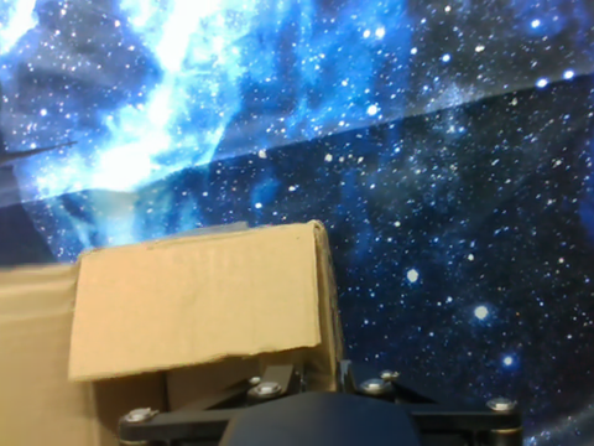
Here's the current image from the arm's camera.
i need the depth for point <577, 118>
36.2 cm
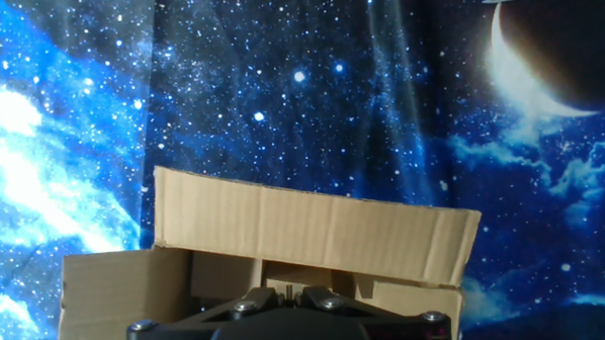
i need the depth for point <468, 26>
41.0 cm
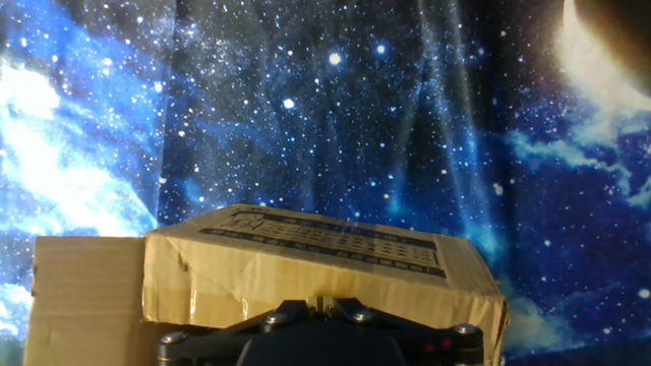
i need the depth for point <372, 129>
37.6 cm
